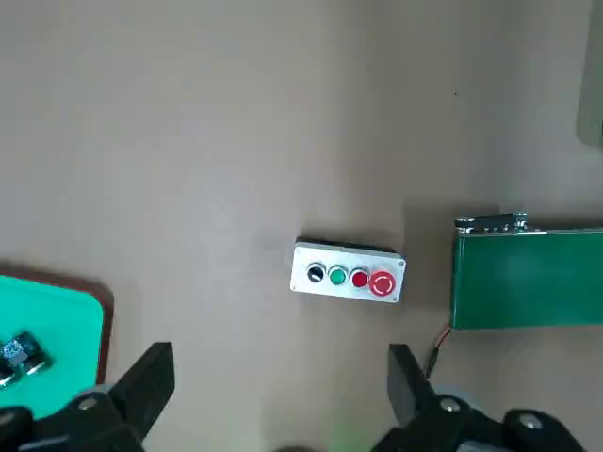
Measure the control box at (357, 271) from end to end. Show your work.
Actual span ≈ 16.8 cm
Opposite edges: (293, 264), (402, 277)
Span in the image = √((402 - 293)² + (277 - 264)²) = 110 px
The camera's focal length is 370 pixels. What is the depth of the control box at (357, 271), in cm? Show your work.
Depth = focal length × actual span / span in the image = 370 × 16.8 / 110 = 56.5 cm
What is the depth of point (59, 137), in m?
0.578
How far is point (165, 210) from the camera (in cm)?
60.3
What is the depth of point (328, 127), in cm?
57.8
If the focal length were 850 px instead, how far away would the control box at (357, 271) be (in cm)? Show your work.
Depth = focal length × actual span / span in the image = 850 × 16.8 / 110 = 129.8 cm
